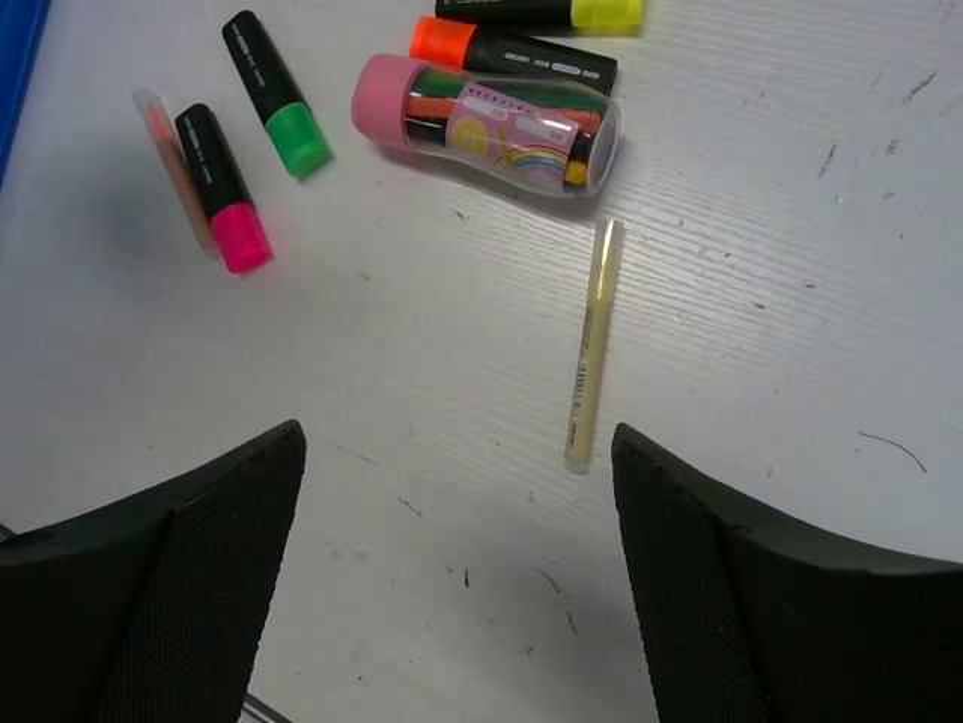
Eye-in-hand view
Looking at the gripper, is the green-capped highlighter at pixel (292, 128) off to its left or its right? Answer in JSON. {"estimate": "left"}
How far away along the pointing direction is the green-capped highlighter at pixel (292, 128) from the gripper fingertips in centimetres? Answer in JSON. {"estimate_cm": 22.1}
